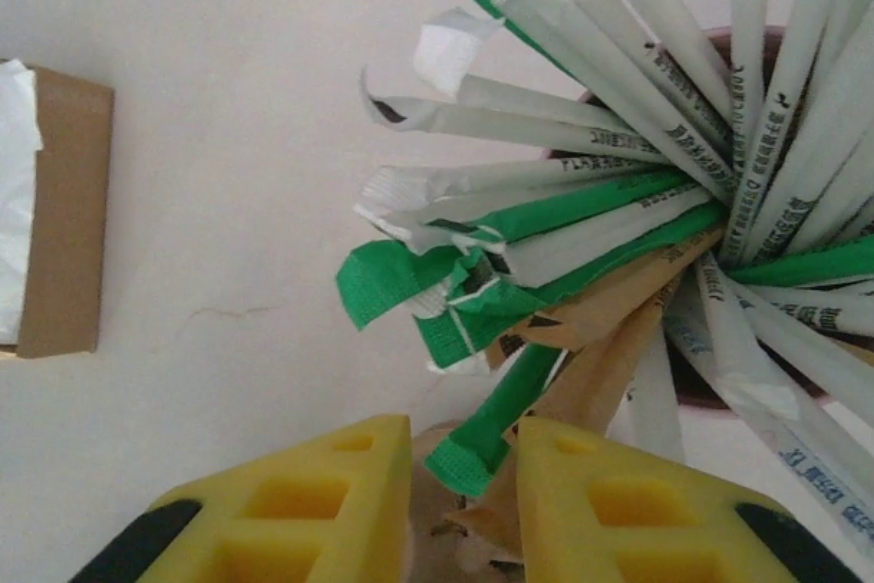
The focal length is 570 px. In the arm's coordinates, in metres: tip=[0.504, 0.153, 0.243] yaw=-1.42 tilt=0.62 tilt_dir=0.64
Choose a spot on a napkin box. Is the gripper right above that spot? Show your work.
Napkin box: pixel (58, 223)
Going straight down, the gripper lands at: (486, 421)
Error right in the image ≈ -0.364 m
Error up in the image ≈ 0.062 m
Image right, in the arm's axes = (cos(yaw), sin(yaw)) = (cos(-1.42), sin(-1.42)) = (0.150, -0.989)
Image up, in the arm's axes = (-sin(yaw), cos(yaw)) = (0.989, 0.150)
Move = error right × image right + error up × image up = -0.364 × (0.150, -0.989) + 0.062 × (0.989, 0.150) = (0.007, 0.369) m
Target = tip + move = (0.504, 0.153) + (0.007, 0.369) = (0.511, 0.522) m
Distance to move = √(0.007² + 0.369²) = 0.369 m
Lined up (within 0.02 m)? 0.369 ≥ 0.02, so no
